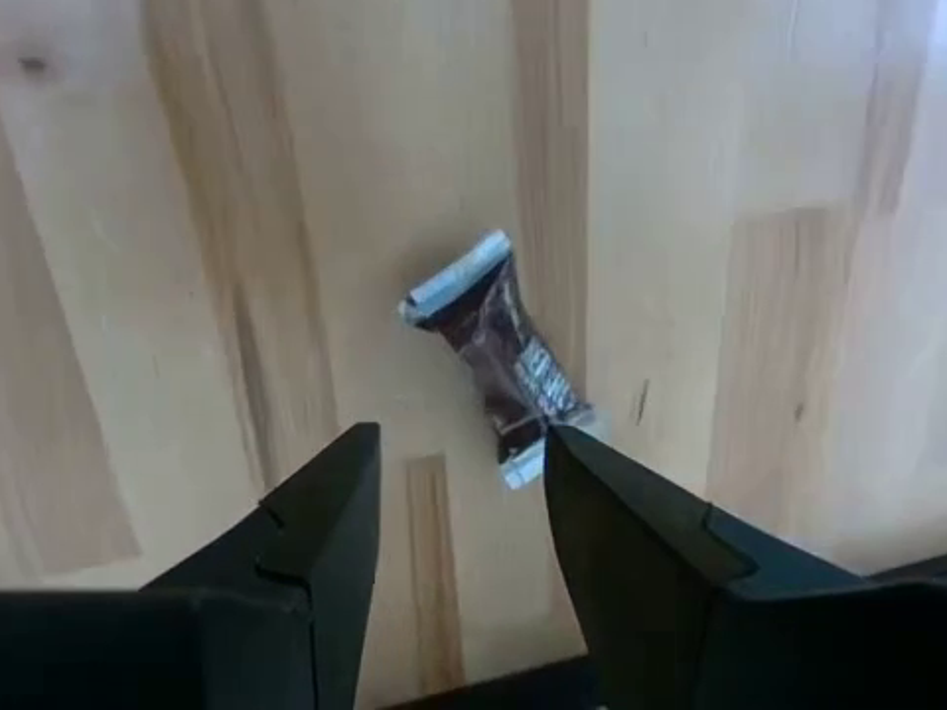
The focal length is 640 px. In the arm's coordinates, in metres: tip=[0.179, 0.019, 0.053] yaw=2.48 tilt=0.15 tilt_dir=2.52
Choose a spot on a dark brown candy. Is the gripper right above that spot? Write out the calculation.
Dark brown candy: at (496, 363)
Going straight down, the gripper lands at: (420, 337)
Offset right in the picture ≈ 0.016 m
Offset up in the picture ≈ -0.003 m
Picture right, in the arm's axes = (cos(yaw), sin(yaw)) = (cos(2.48), sin(2.48)) = (-0.789, 0.614)
Picture up, in the arm's axes = (-sin(yaw), cos(yaw)) = (-0.614, -0.789)
Move = offset right × picture right + offset up × picture up = 0.016 × (-0.789, 0.614) + (-0.003) × (-0.614, -0.789) = (-0.011, 0.012) m
Goal = tip + move = (0.179, 0.019) + (-0.011, 0.012) = (0.168, 0.031) m
Length of the move = √((-0.011)² + 0.012²) = 0.016 m
Lined up (within 0.02 m)? 0.016 < 0.02, so yes
